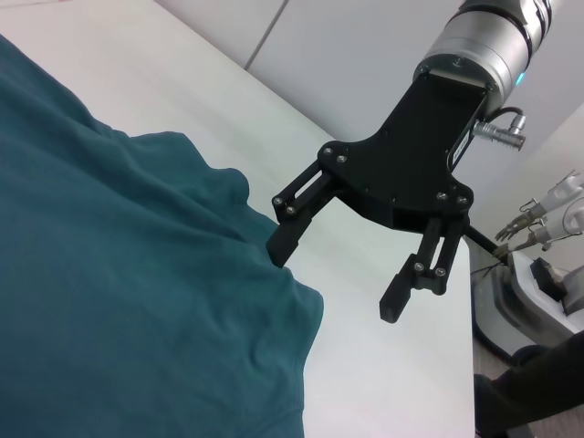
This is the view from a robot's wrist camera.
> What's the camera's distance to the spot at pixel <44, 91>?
About 47.1 centimetres
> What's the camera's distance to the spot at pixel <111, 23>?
About 65.4 centimetres
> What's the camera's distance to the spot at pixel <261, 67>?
About 79.1 centimetres
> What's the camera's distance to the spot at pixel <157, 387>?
About 33.1 centimetres
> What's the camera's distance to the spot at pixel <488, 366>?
About 183.6 centimetres
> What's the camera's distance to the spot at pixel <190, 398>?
About 33.9 centimetres
